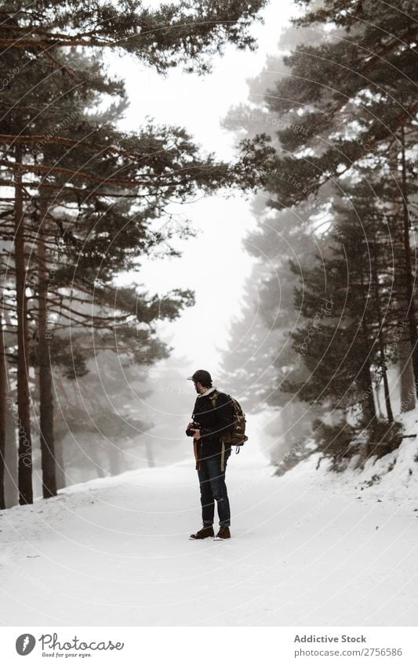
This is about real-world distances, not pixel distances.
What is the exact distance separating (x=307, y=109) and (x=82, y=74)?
8.53m

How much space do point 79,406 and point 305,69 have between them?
79.5ft

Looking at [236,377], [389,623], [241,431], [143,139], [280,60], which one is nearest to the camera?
[389,623]

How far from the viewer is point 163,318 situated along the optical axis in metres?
16.0

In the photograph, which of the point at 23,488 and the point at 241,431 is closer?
the point at 241,431

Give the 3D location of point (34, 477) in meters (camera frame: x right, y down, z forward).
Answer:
(-14.62, 12.18, 43.56)

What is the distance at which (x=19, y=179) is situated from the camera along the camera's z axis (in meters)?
13.1

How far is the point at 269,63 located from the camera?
29.1 m

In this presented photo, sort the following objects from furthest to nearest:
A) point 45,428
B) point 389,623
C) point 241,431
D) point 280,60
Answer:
point 280,60, point 45,428, point 241,431, point 389,623

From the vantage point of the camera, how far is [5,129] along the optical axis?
452 inches

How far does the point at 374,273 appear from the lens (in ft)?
42.9

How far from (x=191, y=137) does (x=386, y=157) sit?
6.07 metres

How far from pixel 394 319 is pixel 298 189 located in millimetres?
4085

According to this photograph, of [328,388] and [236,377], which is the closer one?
[328,388]

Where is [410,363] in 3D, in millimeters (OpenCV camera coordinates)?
(6472, 1007, 16656)

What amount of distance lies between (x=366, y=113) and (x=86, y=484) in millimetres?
16848

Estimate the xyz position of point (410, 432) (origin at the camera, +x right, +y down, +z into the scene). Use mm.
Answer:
(4459, 2221, 11477)

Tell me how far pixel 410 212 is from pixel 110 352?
80.5ft

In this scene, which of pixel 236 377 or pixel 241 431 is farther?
pixel 236 377

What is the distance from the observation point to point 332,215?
25.0 m

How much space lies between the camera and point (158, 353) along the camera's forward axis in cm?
2275

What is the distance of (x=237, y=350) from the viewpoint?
43375mm

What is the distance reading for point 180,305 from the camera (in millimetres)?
16203
